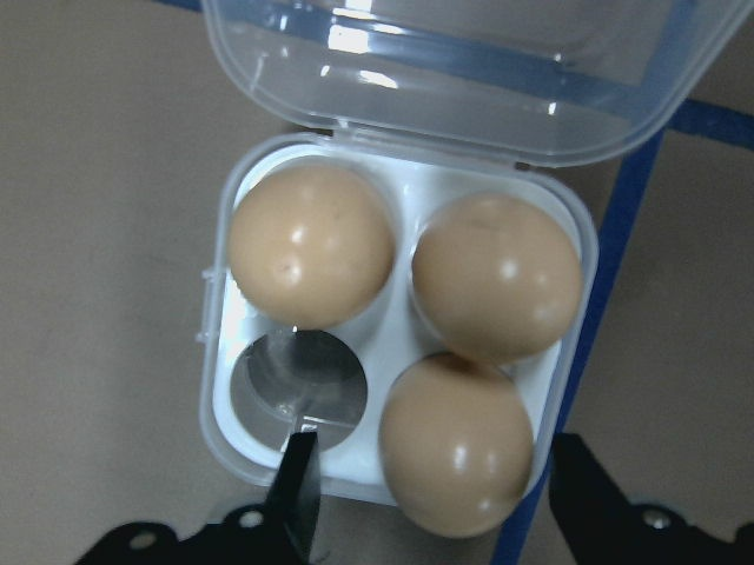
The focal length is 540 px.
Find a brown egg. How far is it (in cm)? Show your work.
Pixel: (496, 271)
Edges: (461, 199), (531, 355)
Size in pixels = sqrt((531 - 461)**2 + (355 - 199)**2) = 171 px
True size ~ 4.2 cm
Depth = focal length * true size / size in pixels = 540 * 4.2 / 171 = 13.3 cm
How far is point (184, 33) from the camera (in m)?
0.169
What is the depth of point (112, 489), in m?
0.202
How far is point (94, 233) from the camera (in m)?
0.183
